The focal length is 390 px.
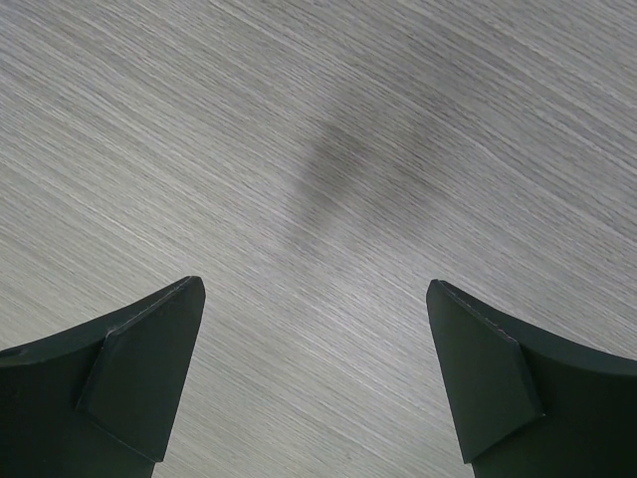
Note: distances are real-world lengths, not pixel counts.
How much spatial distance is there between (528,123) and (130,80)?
240 millimetres

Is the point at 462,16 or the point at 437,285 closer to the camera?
the point at 437,285

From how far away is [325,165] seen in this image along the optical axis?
0.239 meters

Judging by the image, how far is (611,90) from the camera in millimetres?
206

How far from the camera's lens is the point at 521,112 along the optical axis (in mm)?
215

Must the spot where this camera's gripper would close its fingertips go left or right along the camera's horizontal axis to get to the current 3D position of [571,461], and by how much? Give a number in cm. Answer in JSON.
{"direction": "right", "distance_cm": 4.7}

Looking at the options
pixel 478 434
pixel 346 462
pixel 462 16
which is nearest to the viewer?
pixel 478 434

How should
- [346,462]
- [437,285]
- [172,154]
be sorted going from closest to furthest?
1. [437,285]
2. [172,154]
3. [346,462]

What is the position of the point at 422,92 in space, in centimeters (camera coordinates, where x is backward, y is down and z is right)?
(-22.0, -8.3, 5.8)

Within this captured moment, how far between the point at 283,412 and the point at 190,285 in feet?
0.632

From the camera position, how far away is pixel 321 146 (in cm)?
23.6

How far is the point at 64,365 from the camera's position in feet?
0.226

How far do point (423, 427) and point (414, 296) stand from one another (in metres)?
0.100

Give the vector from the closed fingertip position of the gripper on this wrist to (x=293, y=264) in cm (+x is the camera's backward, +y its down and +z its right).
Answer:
(-10.9, -0.1, -1.5)

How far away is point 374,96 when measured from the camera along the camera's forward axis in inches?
8.84

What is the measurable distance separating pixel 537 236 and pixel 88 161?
293mm

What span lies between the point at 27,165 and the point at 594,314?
1.270 feet

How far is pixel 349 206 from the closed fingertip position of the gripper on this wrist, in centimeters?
10.3

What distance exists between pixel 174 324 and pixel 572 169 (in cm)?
22.2

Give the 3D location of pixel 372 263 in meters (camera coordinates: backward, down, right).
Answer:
(-0.250, 0.016, 0.034)

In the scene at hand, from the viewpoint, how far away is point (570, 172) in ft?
0.717

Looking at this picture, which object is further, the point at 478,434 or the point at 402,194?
the point at 402,194

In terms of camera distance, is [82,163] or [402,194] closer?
[402,194]

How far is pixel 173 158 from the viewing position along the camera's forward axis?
25.2 cm

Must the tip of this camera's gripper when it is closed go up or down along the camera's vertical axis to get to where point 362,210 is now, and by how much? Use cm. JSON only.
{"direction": "up", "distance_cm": 3.5}

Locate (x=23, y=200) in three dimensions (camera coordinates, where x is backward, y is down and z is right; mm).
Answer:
(-277, -27, -213)

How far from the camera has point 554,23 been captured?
0.202 meters
